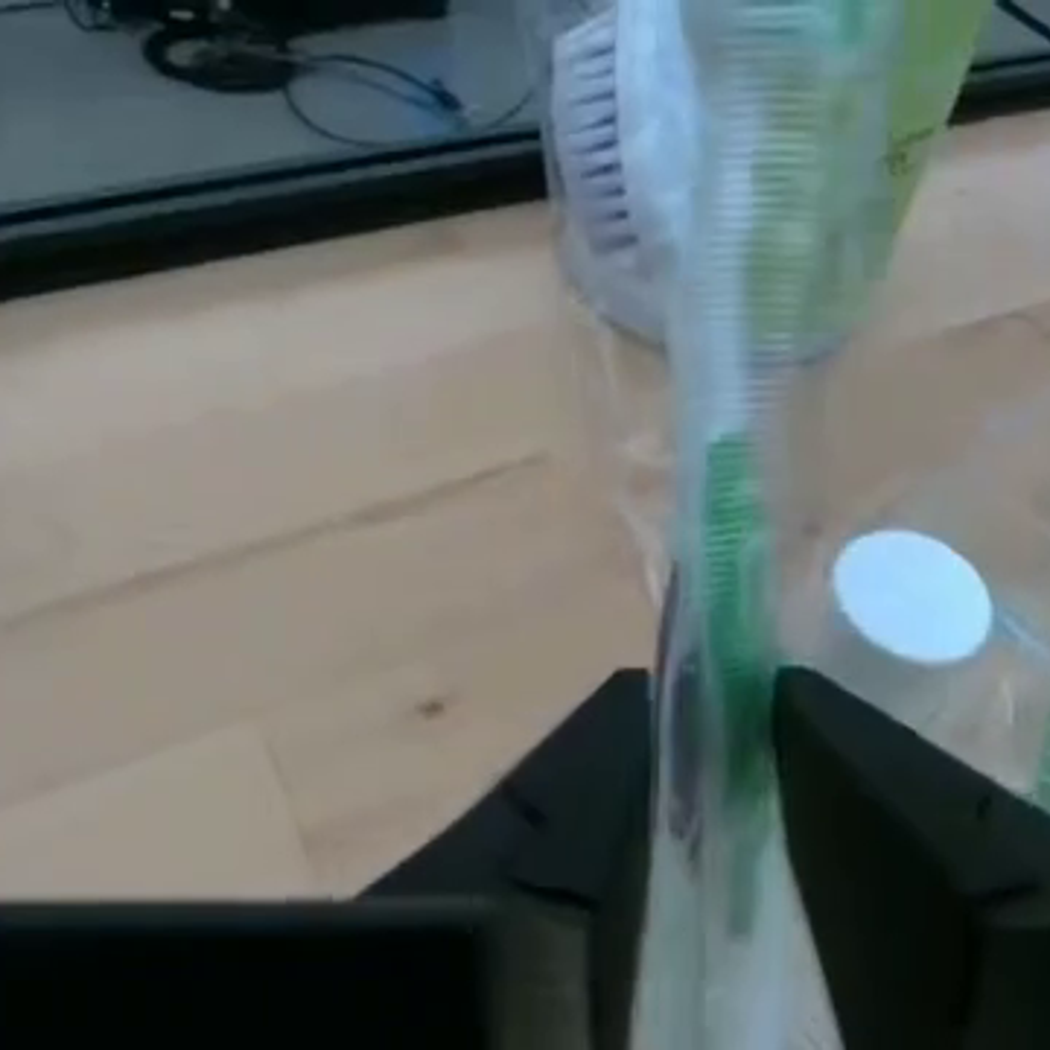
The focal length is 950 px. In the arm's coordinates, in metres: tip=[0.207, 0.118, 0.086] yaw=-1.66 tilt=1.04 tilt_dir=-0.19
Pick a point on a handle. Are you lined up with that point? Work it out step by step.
Handle: at (707, 716)
Going straight down, the gripper lands at: (707, 699)
Error right in the image ~ -0.001 m
Error up in the image ~ -0.004 m
Image right, in the arm's axes = (cos(yaw), sin(yaw)) = (cos(-1.66), sin(-1.66)) = (-0.089, -0.996)
Image up, in the arm's axes = (-sin(yaw), cos(yaw)) = (0.996, -0.089)
Move = error right * image right + error up * image up = -0.001 * (-0.089, -0.996) + (-0.004) * (0.996, -0.089) = (-0.004, 0.001) m
Goal = tip + move = (0.207, 0.118) + (-0.004, 0.001) = (0.203, 0.119) m
Length of the move = sqrt((-0.004)**2 + 0.001**2) = 0.004 m
Lined up (within 0.02 m)? 0.004 < 0.02, so yes
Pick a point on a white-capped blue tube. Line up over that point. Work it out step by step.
White-capped blue tube: at (911, 596)
Going straight down, the gripper lands at: (707, 699)
Error right in the image ~ 0.030 m
Error up in the image ~ 0.020 m
Image right, in the arm's axes = (cos(yaw), sin(yaw)) = (cos(-1.66), sin(-1.66)) = (-0.089, -0.996)
Image up, in the arm's axes = (-sin(yaw), cos(yaw)) = (0.996, -0.089)
Move = error right * image right + error up * image up = 0.030 * (-0.089, -0.996) + 0.020 * (0.996, -0.089) = (0.017, -0.032) m
Goal = tip + move = (0.207, 0.118) + (0.017, -0.032) = (0.224, 0.086) m
Length of the move = sqrt(0.017**2 + (-0.032)**2) = 0.036 m
Lined up already (within 0.02 m)? 0.036 >= 0.02, so no
